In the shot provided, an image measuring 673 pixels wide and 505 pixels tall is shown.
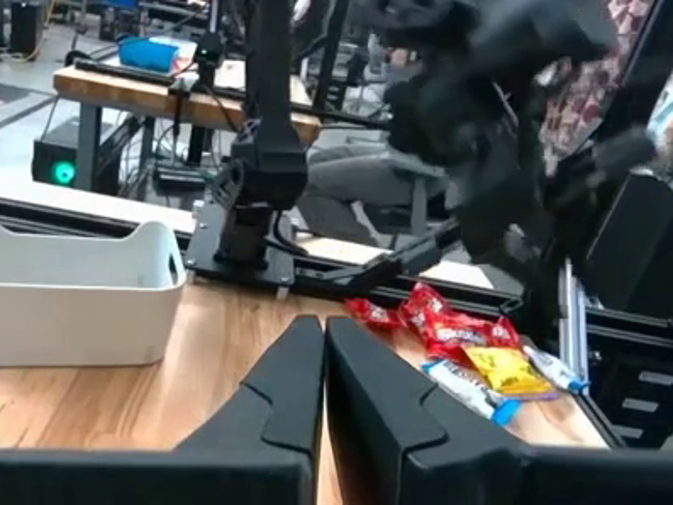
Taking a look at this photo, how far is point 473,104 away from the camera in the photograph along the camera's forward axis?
38.9 centimetres

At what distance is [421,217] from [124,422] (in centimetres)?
181.9

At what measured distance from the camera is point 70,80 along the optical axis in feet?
4.82

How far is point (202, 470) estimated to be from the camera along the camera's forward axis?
3.4cm

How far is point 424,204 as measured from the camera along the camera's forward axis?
211.4 cm

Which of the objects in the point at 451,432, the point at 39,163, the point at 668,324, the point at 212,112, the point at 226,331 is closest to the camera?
the point at 451,432

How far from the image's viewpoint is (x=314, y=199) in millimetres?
2154

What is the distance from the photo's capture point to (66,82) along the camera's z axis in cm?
146.9

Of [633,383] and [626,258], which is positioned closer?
[633,383]

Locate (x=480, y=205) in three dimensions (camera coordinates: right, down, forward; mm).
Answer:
(99, -33, 397)

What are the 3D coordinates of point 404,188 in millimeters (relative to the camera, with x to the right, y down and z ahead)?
(249, -240, 2115)

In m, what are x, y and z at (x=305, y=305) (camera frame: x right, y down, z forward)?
(-0.036, 0.061, 0.627)

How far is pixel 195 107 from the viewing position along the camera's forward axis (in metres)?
1.55

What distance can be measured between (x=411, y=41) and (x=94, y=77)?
1403mm

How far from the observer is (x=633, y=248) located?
251.9 cm

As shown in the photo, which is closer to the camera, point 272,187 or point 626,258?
point 272,187

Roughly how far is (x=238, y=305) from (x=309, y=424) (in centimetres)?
53.7

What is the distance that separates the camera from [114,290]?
0.41 metres

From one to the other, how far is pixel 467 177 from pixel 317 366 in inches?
13.38

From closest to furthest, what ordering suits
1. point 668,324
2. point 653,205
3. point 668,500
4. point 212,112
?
1. point 668,500
2. point 668,324
3. point 212,112
4. point 653,205

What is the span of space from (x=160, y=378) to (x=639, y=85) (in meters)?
0.54

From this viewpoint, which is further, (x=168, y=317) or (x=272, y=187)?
(x=272, y=187)

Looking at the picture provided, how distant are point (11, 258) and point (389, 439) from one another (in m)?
0.53
